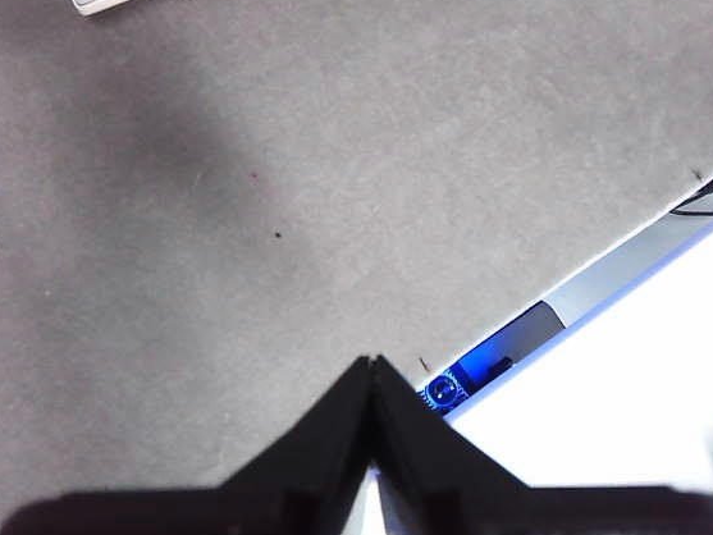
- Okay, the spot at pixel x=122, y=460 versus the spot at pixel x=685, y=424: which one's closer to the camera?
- the spot at pixel x=122, y=460
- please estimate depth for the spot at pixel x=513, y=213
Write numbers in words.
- thirty-four centimetres
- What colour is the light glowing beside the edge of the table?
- The light is blue.
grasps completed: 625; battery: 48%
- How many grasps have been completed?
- 625 grasps
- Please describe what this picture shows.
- A dark gripper is seen over a mostly bare, speckled flat surface, with a bright white area and a blue-lit object beyond the surface's edge.
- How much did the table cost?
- The photo can't tell me that.
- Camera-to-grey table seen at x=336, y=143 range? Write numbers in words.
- thirty-three centimetres
